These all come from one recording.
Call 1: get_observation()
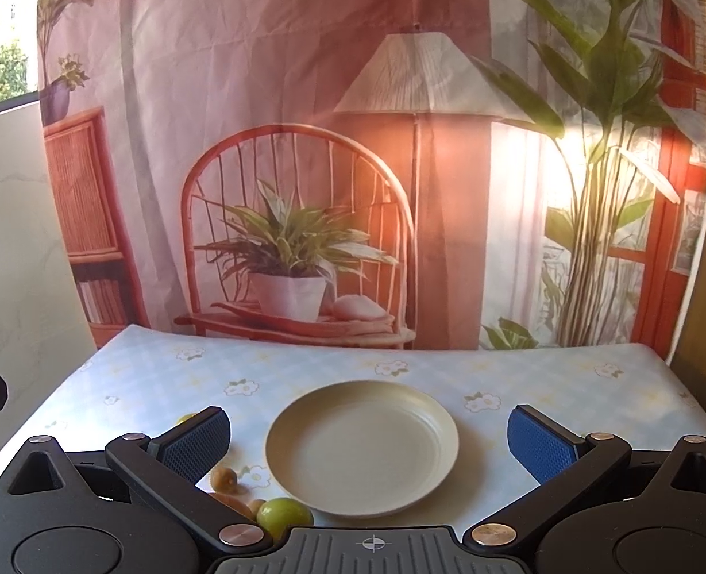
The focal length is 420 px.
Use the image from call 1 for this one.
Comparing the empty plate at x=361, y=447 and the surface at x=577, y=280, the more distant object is the surface at x=577, y=280.
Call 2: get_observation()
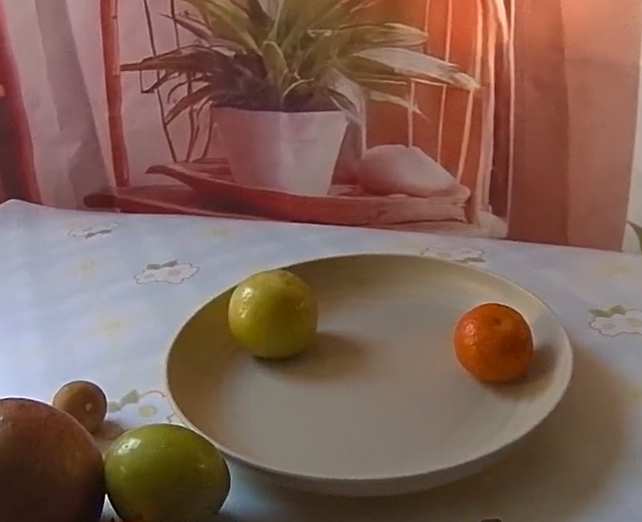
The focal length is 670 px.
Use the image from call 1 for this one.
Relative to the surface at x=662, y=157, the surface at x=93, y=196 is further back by 0.196 m.
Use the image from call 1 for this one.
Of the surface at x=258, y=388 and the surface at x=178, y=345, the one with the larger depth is the surface at x=178, y=345.
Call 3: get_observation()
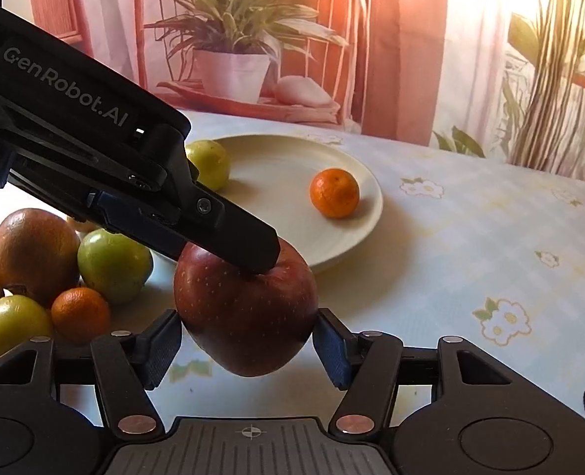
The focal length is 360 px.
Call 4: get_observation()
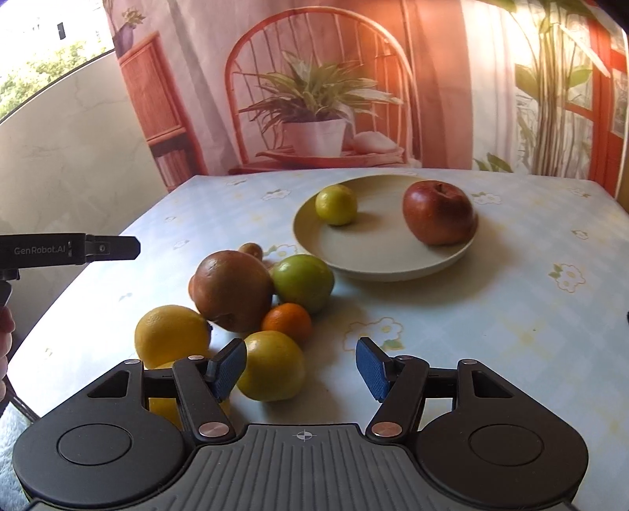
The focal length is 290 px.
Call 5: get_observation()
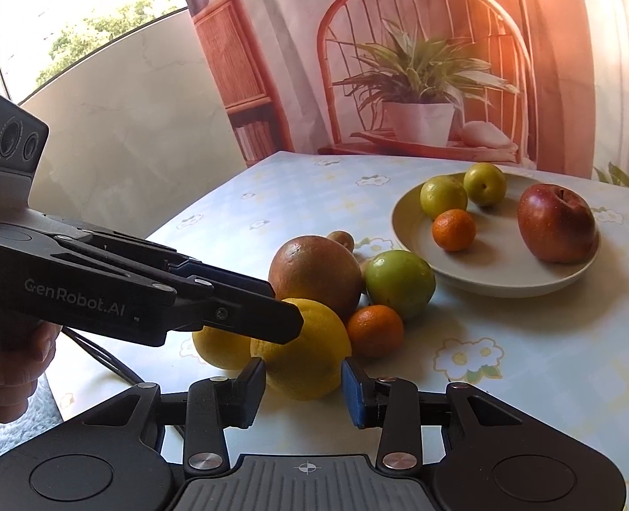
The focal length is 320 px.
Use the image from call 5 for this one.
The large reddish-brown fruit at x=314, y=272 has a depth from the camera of 0.203 m.
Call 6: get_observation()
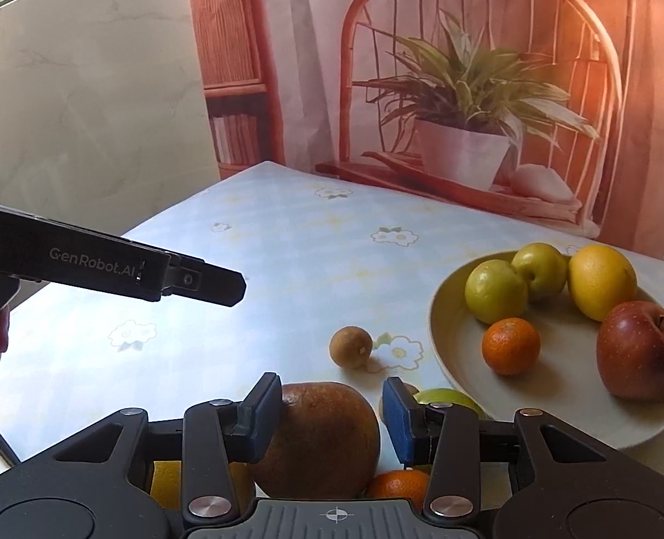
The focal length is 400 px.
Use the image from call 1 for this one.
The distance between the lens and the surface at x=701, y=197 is 0.514 m.
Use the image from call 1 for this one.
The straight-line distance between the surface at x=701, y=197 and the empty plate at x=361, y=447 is 0.641 m.
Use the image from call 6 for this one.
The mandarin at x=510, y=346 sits 0.226 m from the camera.
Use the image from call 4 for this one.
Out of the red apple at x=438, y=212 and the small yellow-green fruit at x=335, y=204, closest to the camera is the red apple.
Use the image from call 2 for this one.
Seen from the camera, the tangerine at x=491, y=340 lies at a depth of 0.313 m.
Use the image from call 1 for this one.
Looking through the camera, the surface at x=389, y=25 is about 0.518 m away.
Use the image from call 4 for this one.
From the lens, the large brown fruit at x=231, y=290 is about 0.207 m away.
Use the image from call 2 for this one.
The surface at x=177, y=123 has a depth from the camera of 0.684 m.
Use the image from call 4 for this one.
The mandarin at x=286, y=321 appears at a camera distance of 0.202 m.
